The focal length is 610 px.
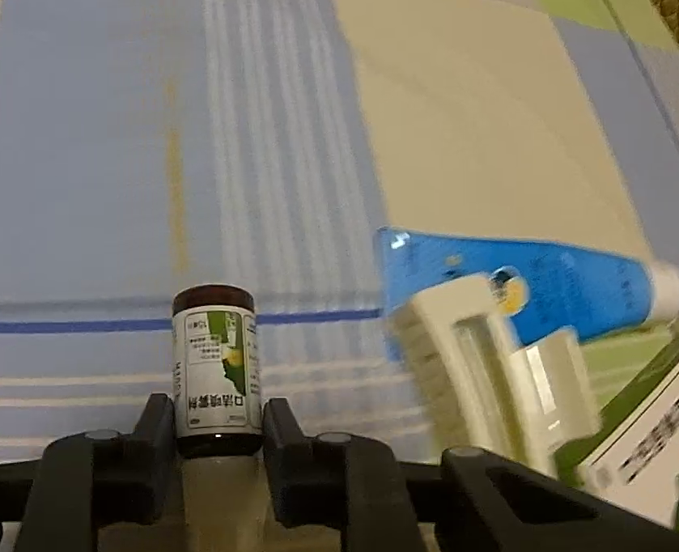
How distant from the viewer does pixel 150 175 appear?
0.19m

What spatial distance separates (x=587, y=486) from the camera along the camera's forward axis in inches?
6.86

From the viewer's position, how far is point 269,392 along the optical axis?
180mm

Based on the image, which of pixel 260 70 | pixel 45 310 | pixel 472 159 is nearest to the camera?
pixel 45 310

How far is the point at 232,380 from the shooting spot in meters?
0.14

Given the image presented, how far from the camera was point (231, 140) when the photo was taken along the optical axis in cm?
20.9

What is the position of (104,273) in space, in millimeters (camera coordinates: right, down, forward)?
(-71, -1, 174)

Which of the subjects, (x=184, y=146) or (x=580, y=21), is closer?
(x=184, y=146)

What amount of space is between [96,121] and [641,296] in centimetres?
22.1

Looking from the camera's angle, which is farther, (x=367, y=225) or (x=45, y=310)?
(x=367, y=225)

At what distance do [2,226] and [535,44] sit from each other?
0.28m

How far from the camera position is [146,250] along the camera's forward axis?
7.16 inches

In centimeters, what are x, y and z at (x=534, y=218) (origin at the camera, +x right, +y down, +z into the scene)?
(8.5, -2.4, 25.0)

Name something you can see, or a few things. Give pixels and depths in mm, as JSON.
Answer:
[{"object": "small brown spray bottle", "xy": [217, 377], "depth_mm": 143}, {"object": "plaid-covered bench", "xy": [156, 112], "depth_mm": 202}]

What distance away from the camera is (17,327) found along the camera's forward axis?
157 mm

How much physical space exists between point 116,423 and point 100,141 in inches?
3.76

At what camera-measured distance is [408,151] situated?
9.34 inches

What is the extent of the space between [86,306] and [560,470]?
0.518ft
